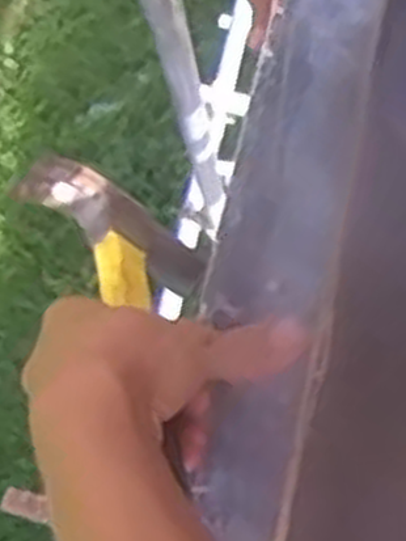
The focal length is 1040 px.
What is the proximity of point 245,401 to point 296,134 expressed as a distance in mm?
121

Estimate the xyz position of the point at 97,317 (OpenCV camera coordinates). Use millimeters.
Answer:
(-40, 18, 402)

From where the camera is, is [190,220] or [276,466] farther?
[190,220]

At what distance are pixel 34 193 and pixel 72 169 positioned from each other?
0.073 ft

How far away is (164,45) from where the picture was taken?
133.8 cm

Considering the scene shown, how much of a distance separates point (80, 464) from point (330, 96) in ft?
0.77

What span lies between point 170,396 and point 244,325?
76 millimetres

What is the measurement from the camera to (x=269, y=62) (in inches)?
18.92

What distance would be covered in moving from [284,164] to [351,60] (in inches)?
2.35

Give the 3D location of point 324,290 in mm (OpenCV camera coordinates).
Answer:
(53, 8, 463)

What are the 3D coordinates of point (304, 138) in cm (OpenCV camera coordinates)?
(4.6, -6.0, 47.2)

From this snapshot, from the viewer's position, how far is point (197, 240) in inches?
98.86

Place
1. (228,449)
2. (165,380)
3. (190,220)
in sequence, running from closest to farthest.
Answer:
(165,380) → (228,449) → (190,220)

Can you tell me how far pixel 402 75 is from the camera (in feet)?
1.79

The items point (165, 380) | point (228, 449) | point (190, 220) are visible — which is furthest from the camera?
point (190, 220)

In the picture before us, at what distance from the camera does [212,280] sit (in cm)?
46.6

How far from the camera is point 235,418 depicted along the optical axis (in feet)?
1.49

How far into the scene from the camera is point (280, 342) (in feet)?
1.48

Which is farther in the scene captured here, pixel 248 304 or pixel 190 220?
pixel 190 220

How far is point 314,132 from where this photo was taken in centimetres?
47.3

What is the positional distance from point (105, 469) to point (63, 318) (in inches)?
5.40

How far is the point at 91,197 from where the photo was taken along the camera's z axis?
53.8cm
